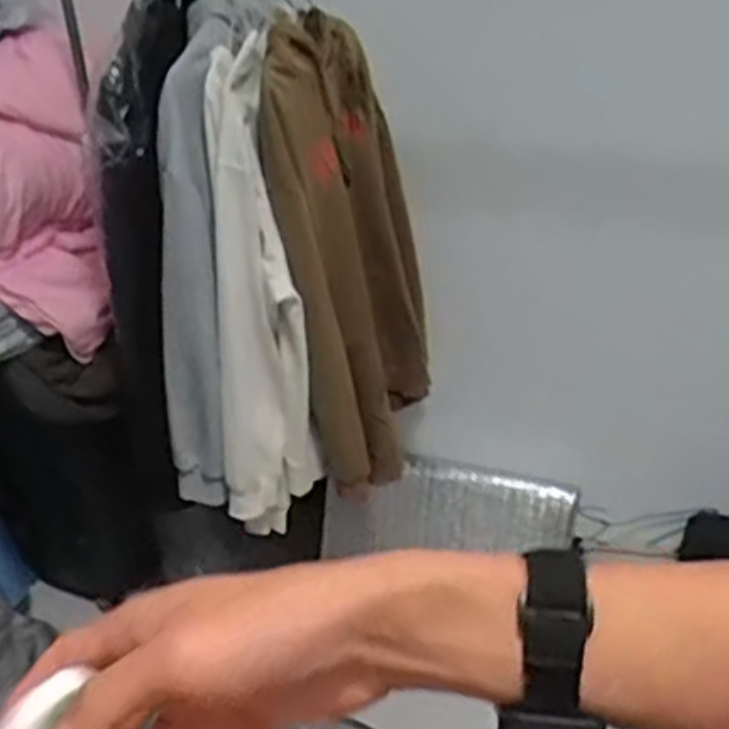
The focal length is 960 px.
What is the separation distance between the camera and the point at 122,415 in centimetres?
182.4

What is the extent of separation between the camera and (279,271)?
1.440 metres

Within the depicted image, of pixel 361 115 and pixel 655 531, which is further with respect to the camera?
pixel 655 531

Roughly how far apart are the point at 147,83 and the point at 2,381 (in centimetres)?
66.3

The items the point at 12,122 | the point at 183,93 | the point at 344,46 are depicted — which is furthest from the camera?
the point at 12,122

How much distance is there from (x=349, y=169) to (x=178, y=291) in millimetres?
333

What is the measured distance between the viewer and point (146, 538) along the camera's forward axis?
1956 mm

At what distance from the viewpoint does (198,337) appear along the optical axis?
1.507m

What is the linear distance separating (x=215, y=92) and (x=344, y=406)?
54.9cm

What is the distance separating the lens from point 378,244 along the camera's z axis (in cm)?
173.3

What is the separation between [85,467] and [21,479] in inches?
6.07

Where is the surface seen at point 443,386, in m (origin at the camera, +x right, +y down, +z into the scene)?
(0.157, 0.044, 1.911)

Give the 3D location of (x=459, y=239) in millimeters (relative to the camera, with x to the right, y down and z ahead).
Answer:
(165, -218, 1690)

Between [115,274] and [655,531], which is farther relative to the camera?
[655,531]

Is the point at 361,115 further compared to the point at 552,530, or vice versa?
the point at 552,530

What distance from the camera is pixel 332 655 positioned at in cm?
35.0

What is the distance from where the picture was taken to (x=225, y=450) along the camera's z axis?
1.582 m

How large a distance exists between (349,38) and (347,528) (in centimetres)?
93.3

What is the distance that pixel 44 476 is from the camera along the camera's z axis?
75.16 inches

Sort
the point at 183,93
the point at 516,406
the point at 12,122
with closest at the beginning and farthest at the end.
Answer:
the point at 183,93, the point at 12,122, the point at 516,406

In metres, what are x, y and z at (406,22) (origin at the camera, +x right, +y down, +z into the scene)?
(0.059, -0.479, 1.363)

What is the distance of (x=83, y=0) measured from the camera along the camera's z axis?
1.617 metres

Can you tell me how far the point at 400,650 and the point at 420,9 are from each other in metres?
1.122
